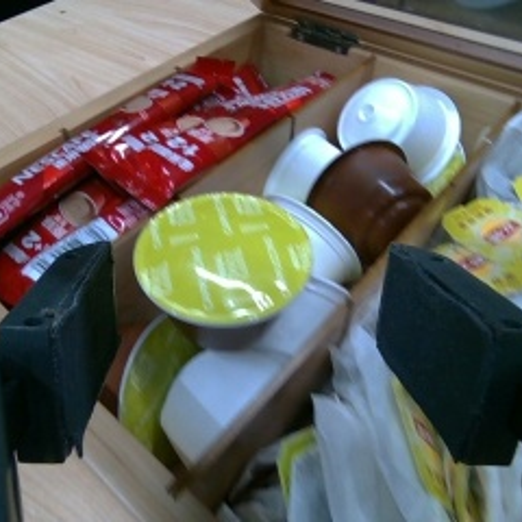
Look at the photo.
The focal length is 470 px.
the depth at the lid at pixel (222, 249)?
Its depth is about 5.5 in.
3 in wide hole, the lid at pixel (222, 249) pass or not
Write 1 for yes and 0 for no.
1
